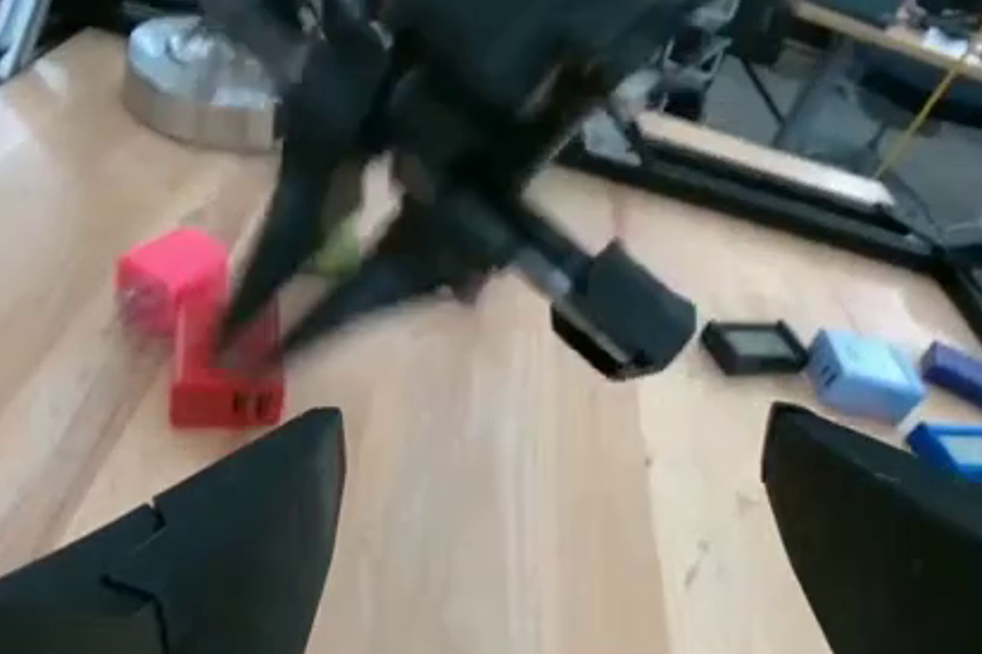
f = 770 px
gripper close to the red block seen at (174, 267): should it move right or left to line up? left
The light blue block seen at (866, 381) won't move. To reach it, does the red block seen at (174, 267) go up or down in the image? down
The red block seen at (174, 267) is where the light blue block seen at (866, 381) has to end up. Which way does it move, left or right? left
